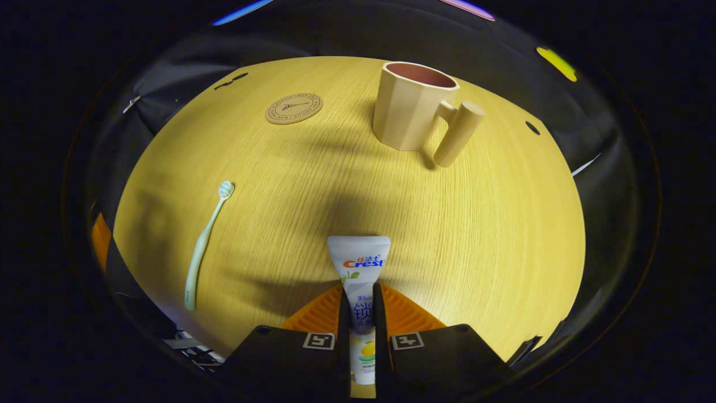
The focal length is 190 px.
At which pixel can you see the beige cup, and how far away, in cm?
(407,111), 15.0 cm

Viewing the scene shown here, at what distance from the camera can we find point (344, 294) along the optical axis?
118 mm

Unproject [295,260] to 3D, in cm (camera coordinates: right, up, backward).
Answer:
(-5.5, -5.8, -14.6)

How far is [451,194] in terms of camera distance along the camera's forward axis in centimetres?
17.9

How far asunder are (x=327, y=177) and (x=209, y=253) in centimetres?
16.1

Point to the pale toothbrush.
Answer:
[201,247]

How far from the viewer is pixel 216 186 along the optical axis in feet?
0.580

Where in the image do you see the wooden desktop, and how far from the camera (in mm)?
[462,234], 159 mm

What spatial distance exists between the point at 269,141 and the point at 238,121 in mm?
112

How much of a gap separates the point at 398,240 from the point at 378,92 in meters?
0.166

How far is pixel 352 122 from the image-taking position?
0.732 ft

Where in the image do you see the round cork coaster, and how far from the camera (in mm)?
(293, 109), 240 mm

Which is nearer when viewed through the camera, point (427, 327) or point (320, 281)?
point (427, 327)

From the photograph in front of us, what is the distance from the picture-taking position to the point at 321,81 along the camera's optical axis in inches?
11.26

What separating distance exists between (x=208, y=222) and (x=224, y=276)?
0.237 feet

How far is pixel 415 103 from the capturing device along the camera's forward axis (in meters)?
0.139

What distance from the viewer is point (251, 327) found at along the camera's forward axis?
0.364ft

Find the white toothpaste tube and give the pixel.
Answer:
(359,262)

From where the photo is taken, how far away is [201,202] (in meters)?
0.167

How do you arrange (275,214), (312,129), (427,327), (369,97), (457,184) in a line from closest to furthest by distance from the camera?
(427,327) < (275,214) < (457,184) < (312,129) < (369,97)

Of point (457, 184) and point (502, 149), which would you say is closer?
point (457, 184)

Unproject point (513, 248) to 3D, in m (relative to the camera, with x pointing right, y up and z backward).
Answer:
(0.181, -0.061, -0.152)
